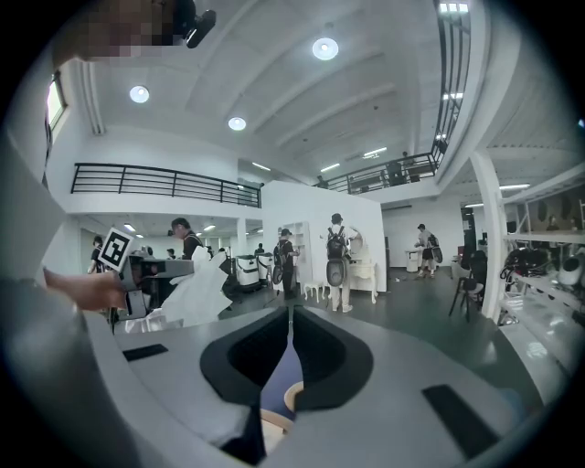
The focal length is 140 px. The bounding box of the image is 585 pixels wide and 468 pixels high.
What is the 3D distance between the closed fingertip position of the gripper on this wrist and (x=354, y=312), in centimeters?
275.1

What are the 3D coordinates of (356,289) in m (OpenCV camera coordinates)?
(1.501, 1.230, 2.956)

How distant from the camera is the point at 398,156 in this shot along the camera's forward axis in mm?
5407

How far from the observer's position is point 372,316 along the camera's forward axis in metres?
1.956

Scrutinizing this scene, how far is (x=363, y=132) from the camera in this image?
4.902 metres

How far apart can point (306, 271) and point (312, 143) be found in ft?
19.262

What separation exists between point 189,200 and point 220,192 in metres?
1.122

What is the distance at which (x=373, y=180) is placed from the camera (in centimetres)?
421.2

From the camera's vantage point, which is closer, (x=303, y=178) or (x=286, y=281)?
(x=286, y=281)

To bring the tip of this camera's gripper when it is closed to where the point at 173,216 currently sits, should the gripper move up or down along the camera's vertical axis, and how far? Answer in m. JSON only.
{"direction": "up", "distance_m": 0.645}

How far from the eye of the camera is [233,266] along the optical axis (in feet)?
13.013

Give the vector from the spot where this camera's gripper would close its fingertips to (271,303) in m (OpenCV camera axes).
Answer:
(-0.480, 1.473, 2.879)

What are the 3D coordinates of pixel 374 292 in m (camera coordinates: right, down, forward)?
(1.683, 1.129, 2.472)

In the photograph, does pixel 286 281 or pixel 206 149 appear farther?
pixel 206 149

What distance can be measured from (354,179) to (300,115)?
10.638 feet

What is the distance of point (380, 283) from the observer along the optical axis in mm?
2698

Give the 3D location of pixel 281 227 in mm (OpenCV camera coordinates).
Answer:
(-311, -302, 4198)

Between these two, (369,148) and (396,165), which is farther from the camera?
(369,148)

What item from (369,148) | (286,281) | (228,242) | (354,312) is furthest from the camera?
(228,242)

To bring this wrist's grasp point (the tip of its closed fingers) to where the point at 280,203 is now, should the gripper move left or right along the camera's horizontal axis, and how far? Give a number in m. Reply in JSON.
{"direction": "left", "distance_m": 0.385}

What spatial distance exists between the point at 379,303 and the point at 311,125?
6294 millimetres

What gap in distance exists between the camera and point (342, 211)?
10.664 feet

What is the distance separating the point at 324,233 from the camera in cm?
353.3

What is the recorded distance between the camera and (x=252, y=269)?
13.599 feet

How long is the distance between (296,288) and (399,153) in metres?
7.970

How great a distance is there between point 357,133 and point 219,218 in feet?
21.970

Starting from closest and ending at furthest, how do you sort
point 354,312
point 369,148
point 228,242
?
point 354,312, point 369,148, point 228,242
